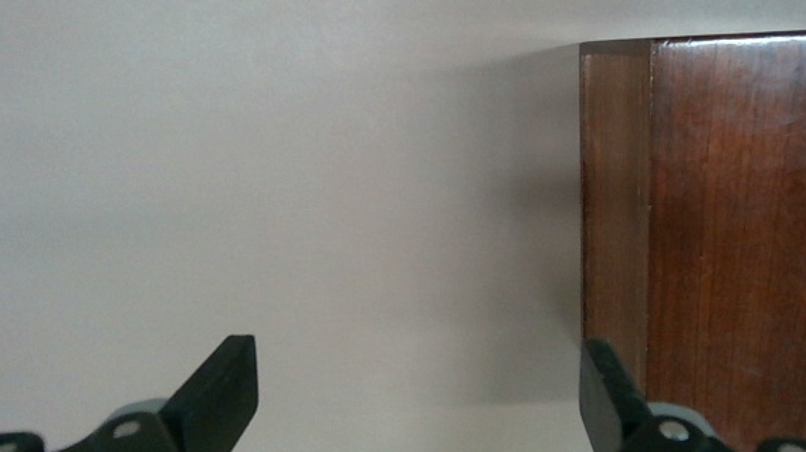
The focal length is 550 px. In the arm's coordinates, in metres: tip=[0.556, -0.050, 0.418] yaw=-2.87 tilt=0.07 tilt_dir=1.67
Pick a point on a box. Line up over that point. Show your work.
Box: at (775, 240)
Where the gripper would land: (448, 155)
Offset right in the picture ≈ 0.231 m
Offset up in the picture ≈ -0.033 m
Picture right, in the arm's axes = (cos(yaw), sin(yaw)) = (cos(-2.87), sin(-2.87)) = (-0.963, -0.268)
Picture up, in the arm's axes = (-sin(yaw), cos(yaw)) = (0.268, -0.963)
Move = offset right * picture right + offset up * picture up = 0.231 * (-0.963, -0.268) + (-0.033) * (0.268, -0.963) = (-0.231, -0.030) m
Goal = tip + move = (0.556, -0.050) + (-0.231, -0.030) = (0.325, -0.080) m
Length of the move = sqrt((-0.231)^2 + (-0.030)^2) = 0.233 m
Lined up to begin with (within 0.02 m)? 0.233 >= 0.02, so no
